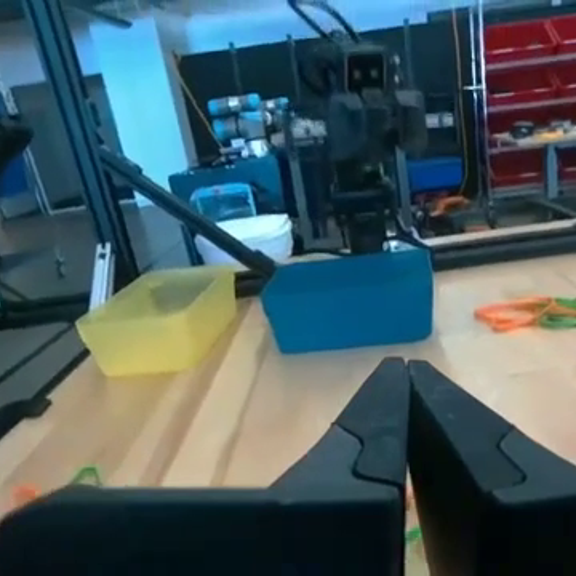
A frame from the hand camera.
[INFO] the blue basket at (352,301) left-right offset from the gripper axis: 1.9 cm to the left
[INFO] TCP advance needed to reach the blue basket at (352,301): 39.6 cm
